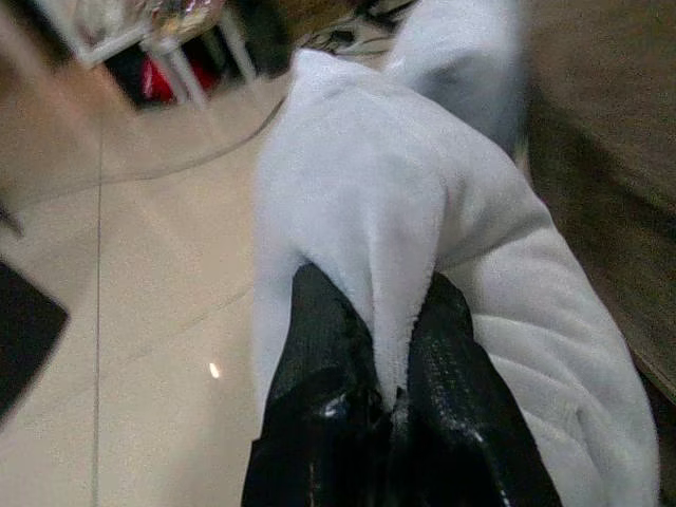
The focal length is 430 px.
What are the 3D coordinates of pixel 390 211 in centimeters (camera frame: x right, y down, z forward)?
(0.9, -0.7, 7.6)

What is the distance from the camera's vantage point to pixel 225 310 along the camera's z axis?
2.535 ft

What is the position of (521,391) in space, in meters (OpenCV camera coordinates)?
(0.039, 0.030, 0.093)

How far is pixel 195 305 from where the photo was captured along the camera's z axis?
804mm

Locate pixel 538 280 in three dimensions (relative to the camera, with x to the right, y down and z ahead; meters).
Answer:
(0.051, 0.008, 0.110)

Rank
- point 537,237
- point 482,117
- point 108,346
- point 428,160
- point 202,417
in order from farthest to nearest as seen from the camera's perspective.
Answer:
point 108,346, point 202,417, point 482,117, point 537,237, point 428,160

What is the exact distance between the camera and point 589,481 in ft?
0.284

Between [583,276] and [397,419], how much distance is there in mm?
91

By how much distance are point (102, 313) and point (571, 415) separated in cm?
96.6

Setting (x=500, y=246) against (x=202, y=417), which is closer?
(x=500, y=246)

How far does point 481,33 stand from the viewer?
0.988ft

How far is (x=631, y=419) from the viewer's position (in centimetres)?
9.6

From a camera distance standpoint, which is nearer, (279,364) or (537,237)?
(279,364)

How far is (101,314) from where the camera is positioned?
885 mm

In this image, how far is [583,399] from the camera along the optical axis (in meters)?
0.094

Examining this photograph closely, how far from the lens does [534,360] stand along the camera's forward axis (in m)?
0.098

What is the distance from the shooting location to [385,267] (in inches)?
2.71

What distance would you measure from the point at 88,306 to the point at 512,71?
0.947m

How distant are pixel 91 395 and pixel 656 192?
849 mm

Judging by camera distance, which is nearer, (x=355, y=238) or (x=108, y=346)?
(x=355, y=238)

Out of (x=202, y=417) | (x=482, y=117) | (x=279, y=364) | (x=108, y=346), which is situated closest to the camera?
(x=279, y=364)

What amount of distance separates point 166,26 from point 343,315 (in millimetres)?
1576

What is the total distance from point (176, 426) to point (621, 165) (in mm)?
657
